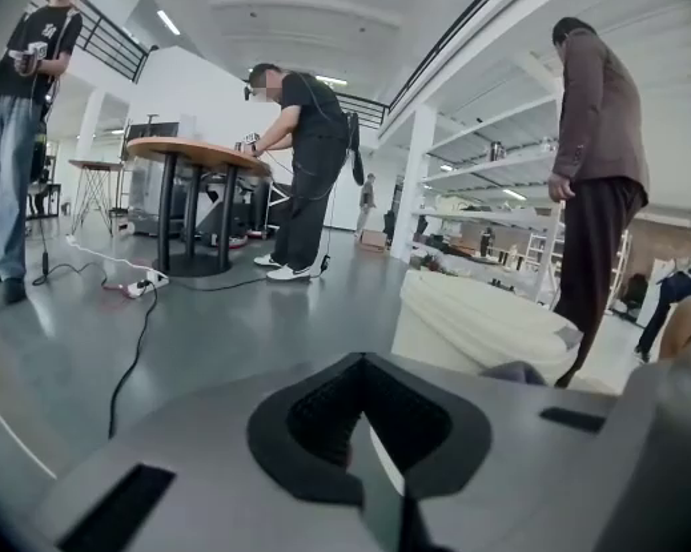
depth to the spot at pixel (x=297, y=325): 34.7 in
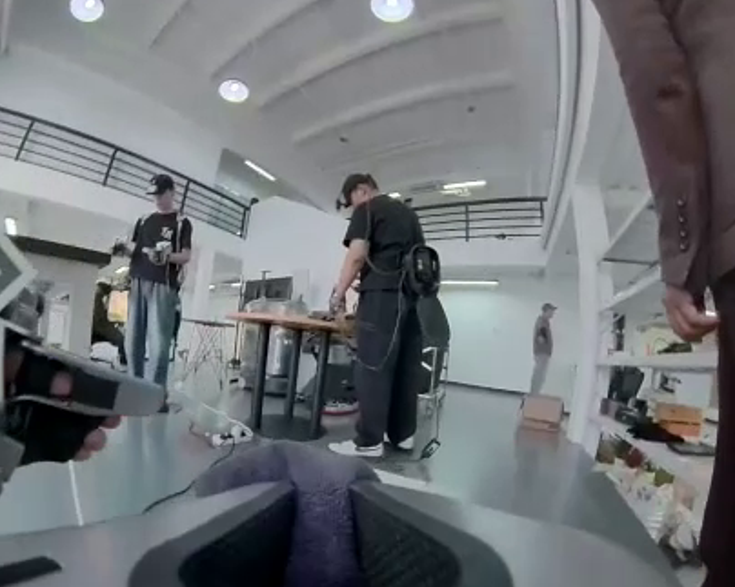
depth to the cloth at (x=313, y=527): 3.2 in
